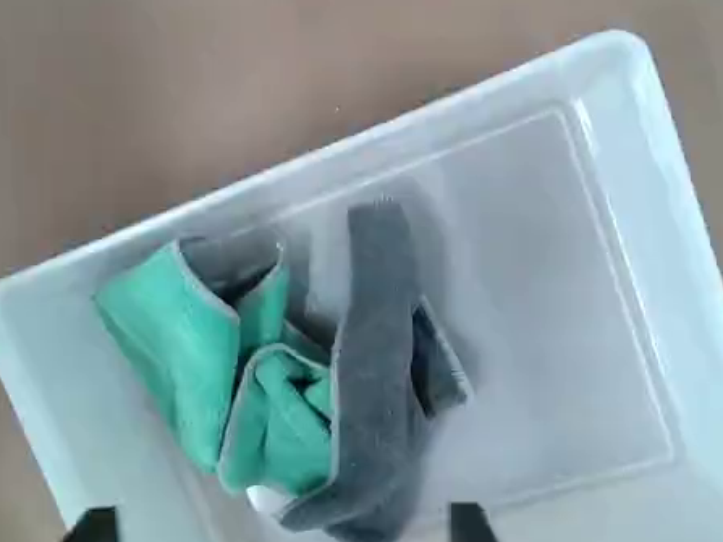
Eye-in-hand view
Query: What distance separates the spot at pixel (523, 89) from the spot at pixel (657, 143), in inches?
Result: 2.3 in.
Query: How far back from the lens is the spot at pixel (678, 70), in inches?
Result: 13.4 in.
Query: distance the spot at pixel (241, 332) and the spot at pixel (487, 191)
[inches]
Result: 6.1 in.
Query: Range to the spot at pixel (523, 89), in inches?
Result: 10.9 in.
Query: How far does the camera sit from the spot at pixel (657, 143), in inches?
Result: 10.2 in.
Query: ok so the spot at pixel (552, 387) and the spot at pixel (107, 471), which one is further away from the camera in this shot
Result: The spot at pixel (552, 387).
Query: Camera distance of the spot at pixel (487, 191), in inches?
Result: 13.9 in.
Query: Please estimate how far the spot at pixel (552, 387) lies from the spot at pixel (107, 471). [inches]
Result: 9.8 in.
